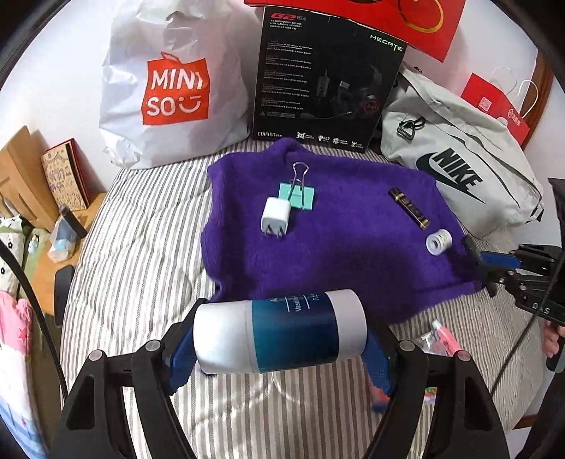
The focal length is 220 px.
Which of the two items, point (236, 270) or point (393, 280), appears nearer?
point (236, 270)

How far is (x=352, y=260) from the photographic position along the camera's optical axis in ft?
0.750

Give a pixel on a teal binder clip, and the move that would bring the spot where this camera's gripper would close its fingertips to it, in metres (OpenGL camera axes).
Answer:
(297, 192), offset (0.021, 0.097, -0.120)

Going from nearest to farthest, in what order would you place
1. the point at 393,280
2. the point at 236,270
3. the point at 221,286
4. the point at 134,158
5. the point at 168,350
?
the point at 168,350 → the point at 221,286 → the point at 236,270 → the point at 393,280 → the point at 134,158

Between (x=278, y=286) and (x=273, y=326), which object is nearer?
(x=273, y=326)

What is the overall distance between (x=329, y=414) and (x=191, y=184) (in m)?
0.311

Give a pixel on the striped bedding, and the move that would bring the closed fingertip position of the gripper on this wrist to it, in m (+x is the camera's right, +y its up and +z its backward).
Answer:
[141, 254], offset (-0.155, 0.024, -0.079)

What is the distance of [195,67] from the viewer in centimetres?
15.6

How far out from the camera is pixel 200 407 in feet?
0.455

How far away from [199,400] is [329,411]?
0.114 m

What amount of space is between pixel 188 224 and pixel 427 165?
0.382m

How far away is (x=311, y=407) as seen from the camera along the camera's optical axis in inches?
5.88

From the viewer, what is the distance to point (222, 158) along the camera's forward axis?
249 mm

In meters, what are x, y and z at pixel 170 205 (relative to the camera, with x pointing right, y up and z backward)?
(-0.139, 0.051, -0.249)

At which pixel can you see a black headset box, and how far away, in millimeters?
[325, 78], 241 millimeters

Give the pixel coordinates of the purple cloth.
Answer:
[335,247]

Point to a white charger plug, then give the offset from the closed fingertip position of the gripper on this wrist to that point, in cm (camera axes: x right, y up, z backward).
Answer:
(275,215), offset (-0.3, 6.4, -8.6)

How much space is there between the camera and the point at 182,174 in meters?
0.281

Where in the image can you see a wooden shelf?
(21,177)

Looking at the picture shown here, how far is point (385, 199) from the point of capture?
29.0cm

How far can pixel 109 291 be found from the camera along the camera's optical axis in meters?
0.181

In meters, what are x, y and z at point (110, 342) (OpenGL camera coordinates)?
(-0.171, -0.099, -0.153)

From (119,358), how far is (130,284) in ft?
0.515
